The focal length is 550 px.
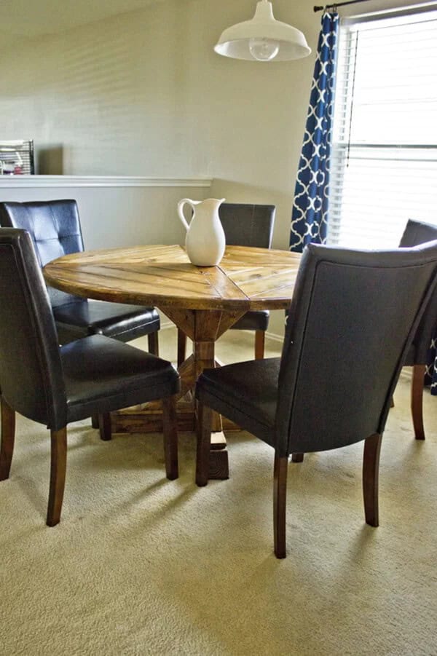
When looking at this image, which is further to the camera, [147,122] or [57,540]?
[147,122]

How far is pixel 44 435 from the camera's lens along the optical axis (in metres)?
2.33

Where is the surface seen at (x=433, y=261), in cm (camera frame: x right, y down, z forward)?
(56, -17, 143)

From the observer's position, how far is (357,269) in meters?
1.31

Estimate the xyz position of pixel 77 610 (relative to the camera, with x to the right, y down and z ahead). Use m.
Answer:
(-0.36, 0.72, 1.40)

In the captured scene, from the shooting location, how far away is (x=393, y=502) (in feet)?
6.31

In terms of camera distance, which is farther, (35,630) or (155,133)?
(155,133)

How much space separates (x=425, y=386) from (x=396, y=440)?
70 cm

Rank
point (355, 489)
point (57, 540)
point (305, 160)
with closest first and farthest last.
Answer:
point (57, 540) < point (355, 489) < point (305, 160)

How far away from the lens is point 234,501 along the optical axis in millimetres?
1902

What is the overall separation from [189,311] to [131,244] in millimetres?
1779

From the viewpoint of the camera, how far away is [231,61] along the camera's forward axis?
3686 mm

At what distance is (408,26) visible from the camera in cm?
283

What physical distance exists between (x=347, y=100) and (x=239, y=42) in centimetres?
126

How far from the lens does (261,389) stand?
168 cm

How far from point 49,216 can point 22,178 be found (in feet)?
1.71

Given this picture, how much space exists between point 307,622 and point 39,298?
3.61 feet

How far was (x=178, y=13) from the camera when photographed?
3959 millimetres

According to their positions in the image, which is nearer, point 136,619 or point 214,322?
point 136,619

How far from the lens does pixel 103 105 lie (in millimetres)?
4730

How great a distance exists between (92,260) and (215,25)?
236cm

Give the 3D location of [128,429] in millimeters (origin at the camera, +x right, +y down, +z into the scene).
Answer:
(-384, 432, 2340)

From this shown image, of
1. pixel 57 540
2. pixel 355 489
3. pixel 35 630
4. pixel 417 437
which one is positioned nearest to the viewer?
pixel 35 630
